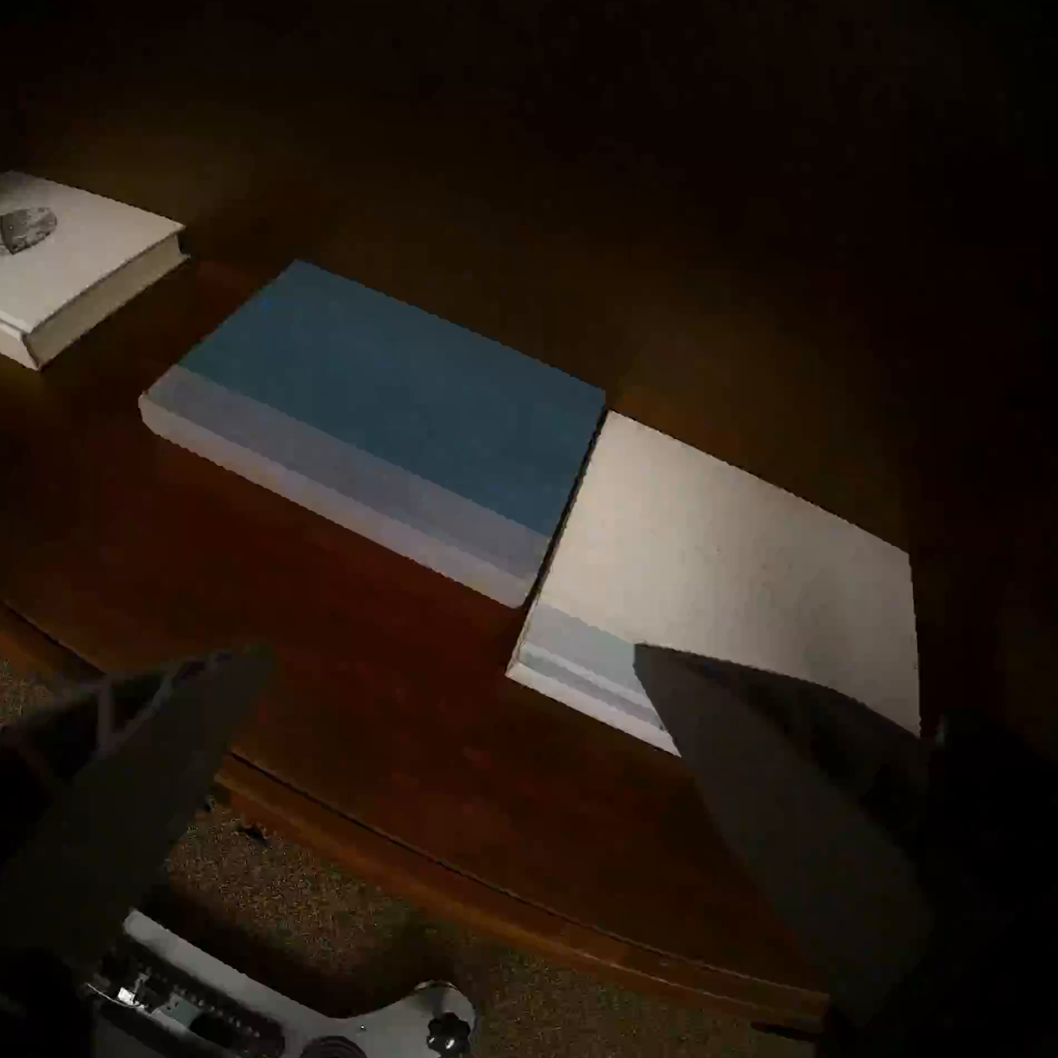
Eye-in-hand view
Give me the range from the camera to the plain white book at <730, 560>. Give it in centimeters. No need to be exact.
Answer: 31 cm
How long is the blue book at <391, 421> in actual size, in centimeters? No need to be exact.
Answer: 24 cm
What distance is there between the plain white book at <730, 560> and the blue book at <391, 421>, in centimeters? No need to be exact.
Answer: 21 cm
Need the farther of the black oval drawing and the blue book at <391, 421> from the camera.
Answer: The black oval drawing
